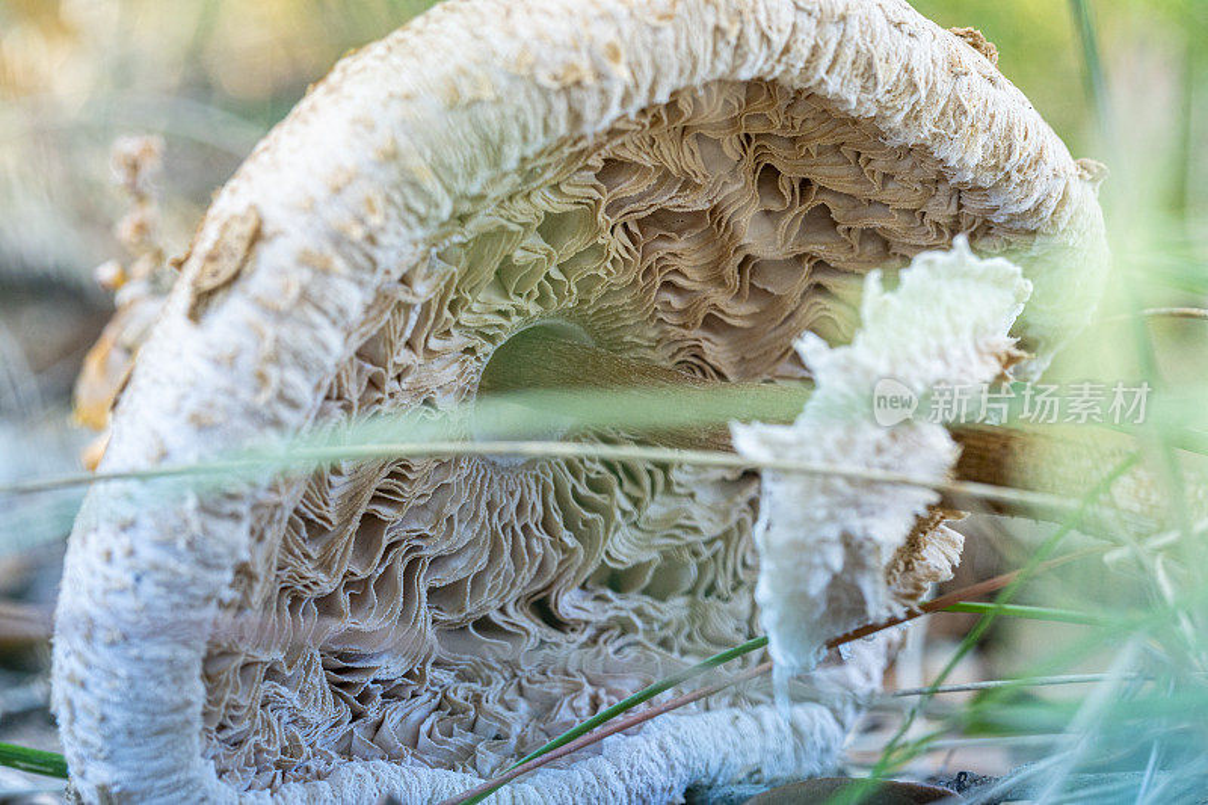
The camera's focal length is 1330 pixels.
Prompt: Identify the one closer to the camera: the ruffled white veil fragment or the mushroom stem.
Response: Closer: the ruffled white veil fragment

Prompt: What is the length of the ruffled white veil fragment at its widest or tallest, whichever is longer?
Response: I'd say 34 millimeters.

